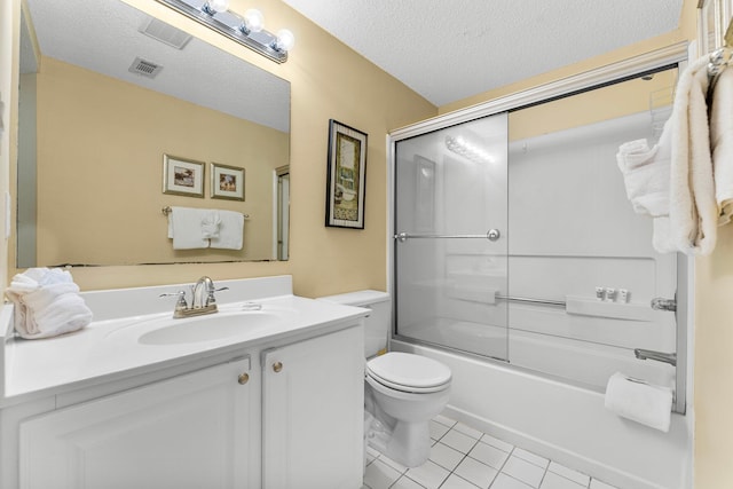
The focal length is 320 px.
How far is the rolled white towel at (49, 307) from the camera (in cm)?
88.0
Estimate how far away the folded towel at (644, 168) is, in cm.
87.8
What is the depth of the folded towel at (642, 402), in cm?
129.7
